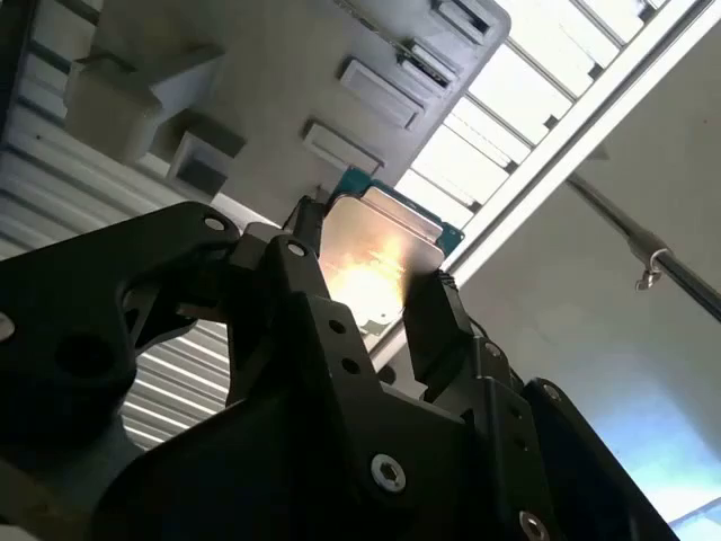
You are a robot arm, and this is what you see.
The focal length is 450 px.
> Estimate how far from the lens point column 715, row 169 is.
47.0 inches.
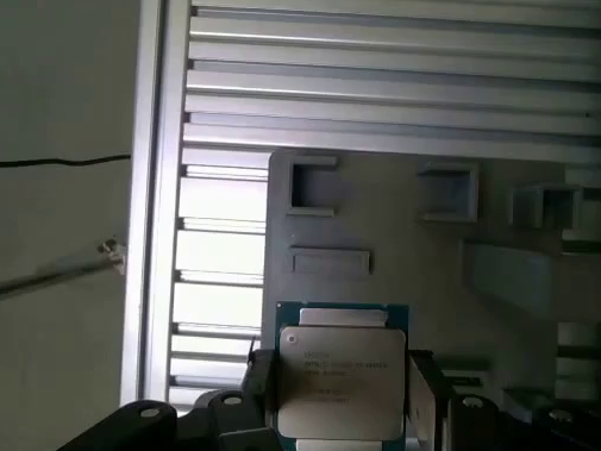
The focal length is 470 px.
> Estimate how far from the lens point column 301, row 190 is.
13.6 inches.
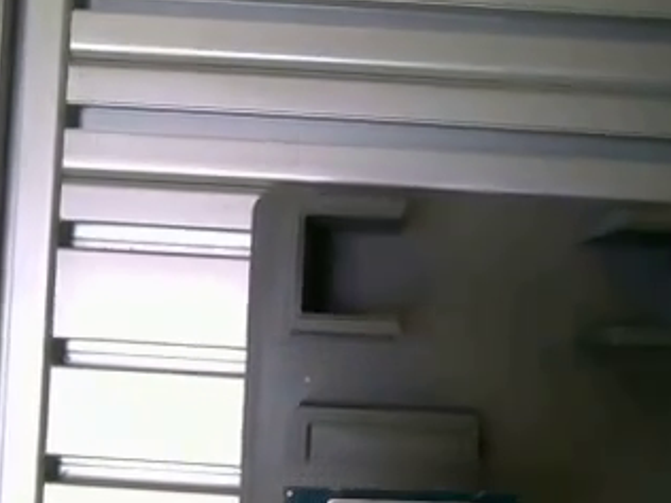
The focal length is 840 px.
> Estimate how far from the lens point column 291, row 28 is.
11.5 inches.
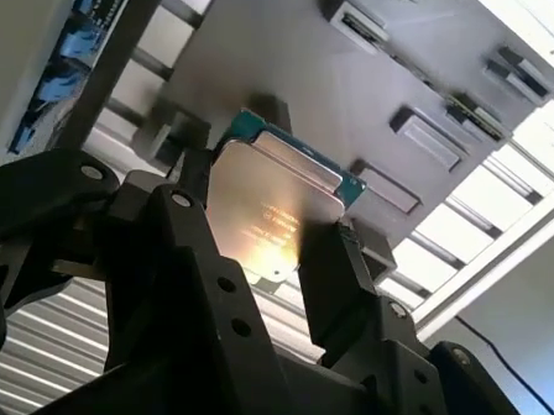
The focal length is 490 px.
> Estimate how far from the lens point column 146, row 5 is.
11.3 inches.
